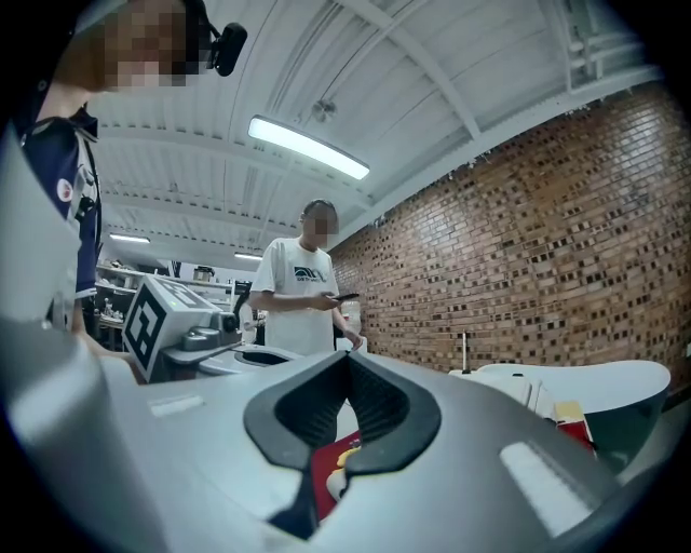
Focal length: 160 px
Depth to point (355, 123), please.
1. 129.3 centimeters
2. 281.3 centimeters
1
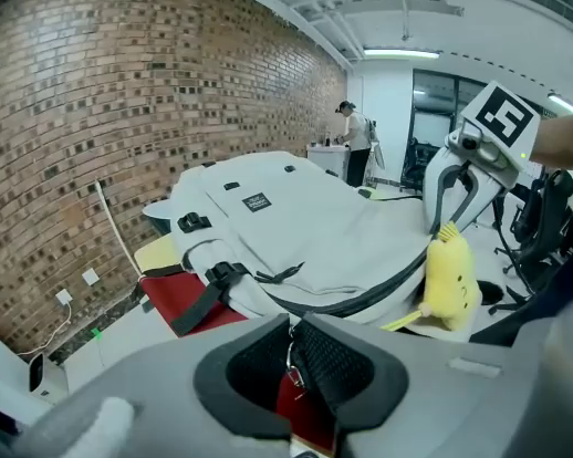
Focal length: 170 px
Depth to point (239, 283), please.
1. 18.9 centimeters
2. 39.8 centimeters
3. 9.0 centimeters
1
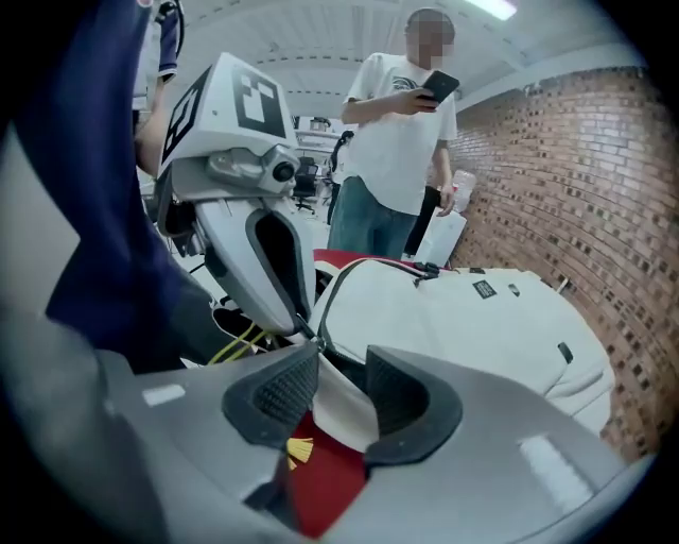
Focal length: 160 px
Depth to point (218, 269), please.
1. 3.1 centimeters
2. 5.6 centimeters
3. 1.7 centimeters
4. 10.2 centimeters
4
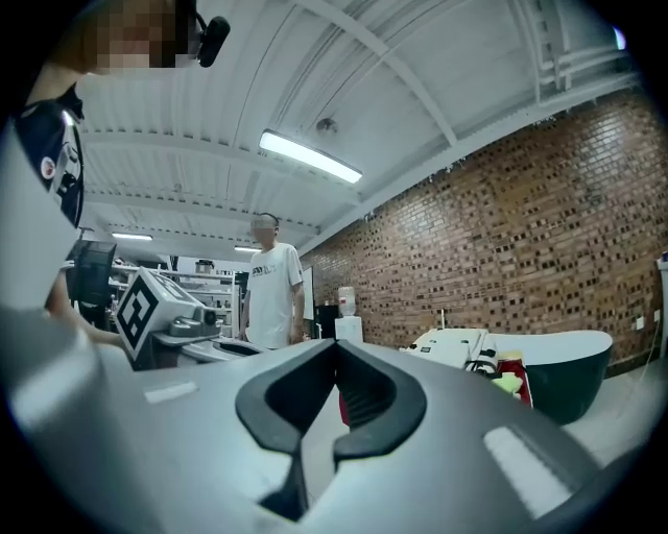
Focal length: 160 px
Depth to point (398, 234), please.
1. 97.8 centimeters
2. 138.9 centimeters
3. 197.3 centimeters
3
